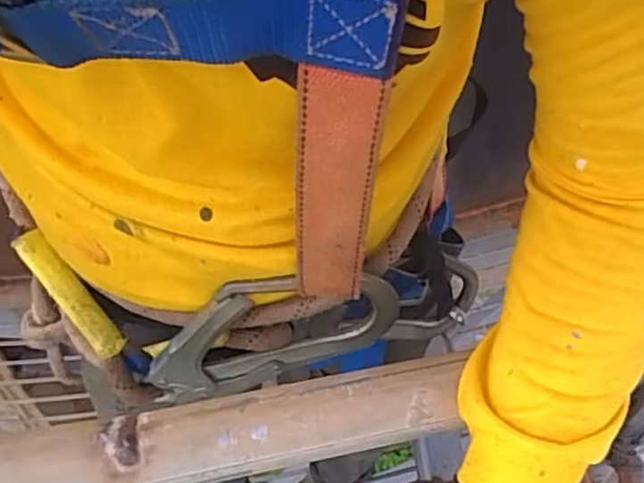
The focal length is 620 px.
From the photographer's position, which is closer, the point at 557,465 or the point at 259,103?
the point at 259,103

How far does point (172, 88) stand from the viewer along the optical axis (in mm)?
278

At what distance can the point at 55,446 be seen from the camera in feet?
1.18

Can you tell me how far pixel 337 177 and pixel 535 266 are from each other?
0.12 meters

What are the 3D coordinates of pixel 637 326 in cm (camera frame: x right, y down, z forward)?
(16.7, 4.5, 31.2)

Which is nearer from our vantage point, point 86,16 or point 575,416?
point 86,16

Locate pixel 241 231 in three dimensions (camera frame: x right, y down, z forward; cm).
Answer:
(-4.4, -0.5, 35.3)

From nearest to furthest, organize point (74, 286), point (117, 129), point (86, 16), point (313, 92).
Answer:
point (86, 16), point (313, 92), point (117, 129), point (74, 286)

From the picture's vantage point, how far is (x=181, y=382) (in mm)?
461

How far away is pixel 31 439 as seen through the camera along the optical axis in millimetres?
362

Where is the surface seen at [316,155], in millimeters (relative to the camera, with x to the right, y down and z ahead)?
(-2, -41, 297)

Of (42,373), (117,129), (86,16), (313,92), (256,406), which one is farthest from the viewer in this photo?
(42,373)

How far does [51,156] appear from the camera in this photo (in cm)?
34.0

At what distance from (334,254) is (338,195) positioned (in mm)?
50

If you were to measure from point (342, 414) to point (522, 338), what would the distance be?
11.4 centimetres

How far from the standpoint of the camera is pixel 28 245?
45.8 cm

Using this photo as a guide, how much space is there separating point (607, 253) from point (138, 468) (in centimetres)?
27.9

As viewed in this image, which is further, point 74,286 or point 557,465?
point 74,286

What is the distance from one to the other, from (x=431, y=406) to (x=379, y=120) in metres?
0.18

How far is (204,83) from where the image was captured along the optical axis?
0.28m

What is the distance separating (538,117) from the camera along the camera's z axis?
0.32 metres

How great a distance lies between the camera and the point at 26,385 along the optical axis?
2.62m

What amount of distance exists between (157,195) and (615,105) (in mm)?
235
